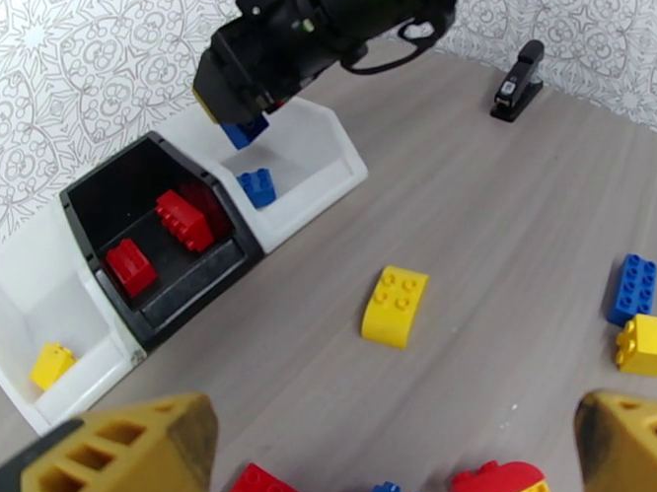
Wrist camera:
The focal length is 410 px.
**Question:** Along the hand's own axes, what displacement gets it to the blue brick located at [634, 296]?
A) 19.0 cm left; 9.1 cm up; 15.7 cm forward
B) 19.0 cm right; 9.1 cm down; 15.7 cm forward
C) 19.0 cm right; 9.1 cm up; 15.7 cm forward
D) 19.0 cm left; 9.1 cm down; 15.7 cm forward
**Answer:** B

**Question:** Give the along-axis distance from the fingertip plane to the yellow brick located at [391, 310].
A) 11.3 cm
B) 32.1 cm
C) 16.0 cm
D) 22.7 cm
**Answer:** C

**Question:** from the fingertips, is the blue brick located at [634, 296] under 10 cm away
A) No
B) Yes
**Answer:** A

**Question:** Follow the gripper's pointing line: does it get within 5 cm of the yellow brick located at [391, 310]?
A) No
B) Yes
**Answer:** A

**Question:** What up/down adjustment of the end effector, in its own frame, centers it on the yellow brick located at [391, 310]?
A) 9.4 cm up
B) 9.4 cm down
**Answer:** B

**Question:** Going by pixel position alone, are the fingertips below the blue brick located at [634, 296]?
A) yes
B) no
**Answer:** A

